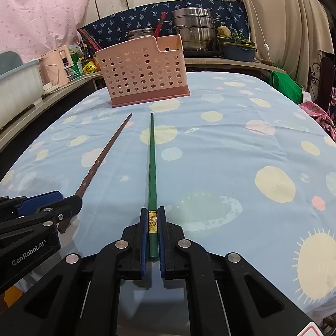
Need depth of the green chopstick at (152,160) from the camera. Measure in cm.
I'd estimate 17.6 cm.
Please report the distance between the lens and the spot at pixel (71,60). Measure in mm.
About 639 mm from the camera.
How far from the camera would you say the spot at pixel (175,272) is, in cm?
It's roughly 6.1 cm from the lens.
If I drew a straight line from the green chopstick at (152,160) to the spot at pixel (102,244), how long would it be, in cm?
The distance is about 10.1 cm.
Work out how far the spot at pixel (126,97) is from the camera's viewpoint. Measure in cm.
I'd estimate 33.0 cm.
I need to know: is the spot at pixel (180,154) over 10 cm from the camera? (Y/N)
Y
